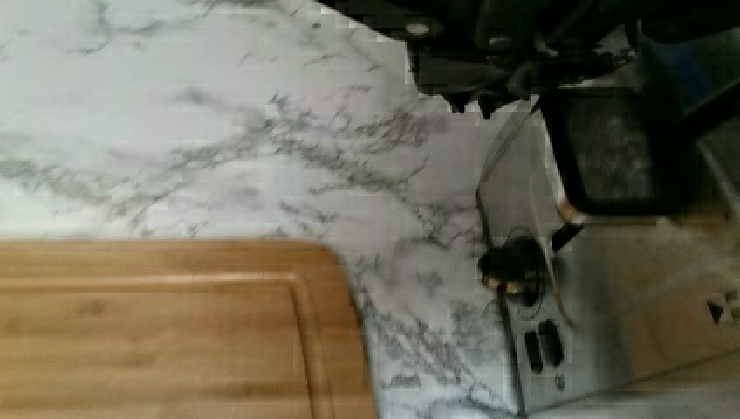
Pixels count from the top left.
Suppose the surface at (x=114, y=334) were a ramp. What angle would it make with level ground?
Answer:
0 degrees
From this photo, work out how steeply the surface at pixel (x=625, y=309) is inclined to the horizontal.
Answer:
88 degrees
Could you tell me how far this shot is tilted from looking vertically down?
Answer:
28 degrees
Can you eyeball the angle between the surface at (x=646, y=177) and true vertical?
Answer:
84 degrees
